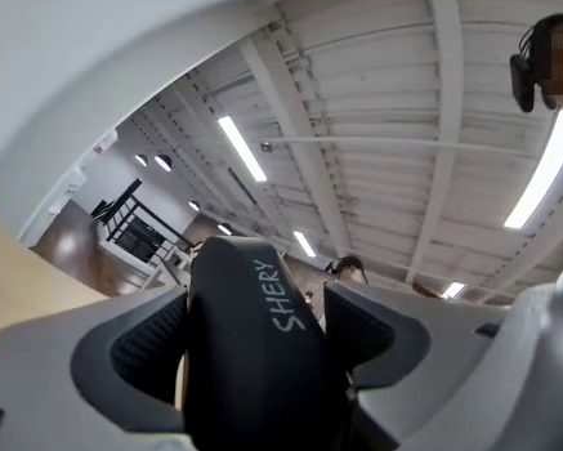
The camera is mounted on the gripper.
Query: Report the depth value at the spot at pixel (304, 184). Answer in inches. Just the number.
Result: 132.1
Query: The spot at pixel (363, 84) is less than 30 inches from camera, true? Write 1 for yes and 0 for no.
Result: 0
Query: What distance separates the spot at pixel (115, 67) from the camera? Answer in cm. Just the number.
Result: 50.4
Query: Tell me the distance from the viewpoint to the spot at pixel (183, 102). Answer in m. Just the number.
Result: 2.495
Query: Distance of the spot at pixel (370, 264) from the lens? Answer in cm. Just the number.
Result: 453.9
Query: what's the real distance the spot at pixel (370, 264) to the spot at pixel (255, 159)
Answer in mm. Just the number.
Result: 3626
